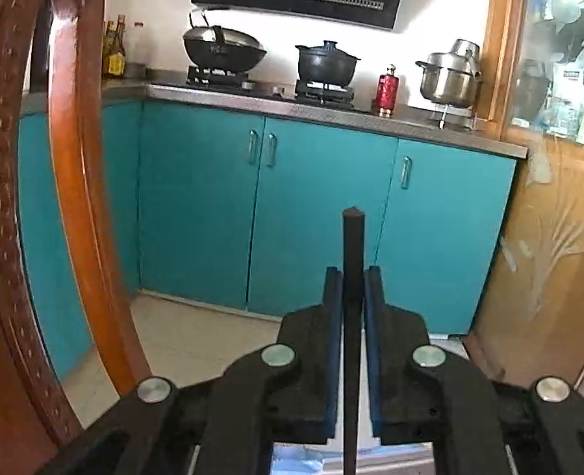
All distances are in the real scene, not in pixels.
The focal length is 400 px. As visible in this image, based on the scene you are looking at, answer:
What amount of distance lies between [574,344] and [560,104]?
70.1cm

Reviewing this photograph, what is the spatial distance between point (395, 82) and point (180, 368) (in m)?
1.315

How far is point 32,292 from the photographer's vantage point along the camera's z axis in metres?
0.793

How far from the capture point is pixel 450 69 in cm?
134.5

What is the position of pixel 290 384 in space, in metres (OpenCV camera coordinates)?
(-0.001, 0.032, 0.082)

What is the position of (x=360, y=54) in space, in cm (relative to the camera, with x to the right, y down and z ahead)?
(27.0, -75.4, 150.5)

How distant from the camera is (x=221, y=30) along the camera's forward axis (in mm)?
1157

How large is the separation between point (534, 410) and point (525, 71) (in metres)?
1.487

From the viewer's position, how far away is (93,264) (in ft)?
0.895

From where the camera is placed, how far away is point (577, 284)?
79.5 cm

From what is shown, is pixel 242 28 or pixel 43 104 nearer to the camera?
pixel 43 104

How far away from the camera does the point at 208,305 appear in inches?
56.88

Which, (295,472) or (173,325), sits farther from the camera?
(173,325)

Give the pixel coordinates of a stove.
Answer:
[269,82]

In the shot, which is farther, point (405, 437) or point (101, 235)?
point (101, 235)

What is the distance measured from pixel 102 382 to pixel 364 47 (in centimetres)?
155.4

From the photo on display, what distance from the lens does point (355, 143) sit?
3.836ft

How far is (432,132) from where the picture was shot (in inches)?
44.52
